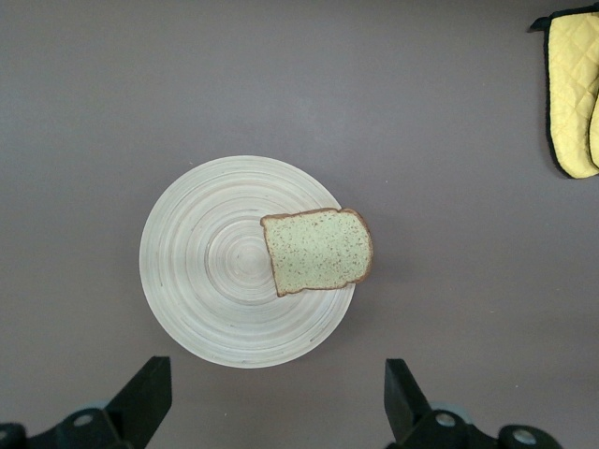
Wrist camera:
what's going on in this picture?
a slice of bread sits partly on a round whitish plate on a grey surface, with a yellow quilted mitt at the upper right and dark gripper fingers at the bottom.
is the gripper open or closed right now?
it's open
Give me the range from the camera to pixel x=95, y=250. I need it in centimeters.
Depth: 52.7 cm.
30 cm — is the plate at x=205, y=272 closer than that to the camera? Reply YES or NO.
NO.
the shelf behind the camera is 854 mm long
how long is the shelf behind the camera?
the shelf behind the camera is 854 mm long.
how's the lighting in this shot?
the lighting is soft and a bit dim, but everything is clear enough to make out.
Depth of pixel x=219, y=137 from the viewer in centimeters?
About 51.1 cm.
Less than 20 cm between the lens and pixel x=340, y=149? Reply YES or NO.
NO.
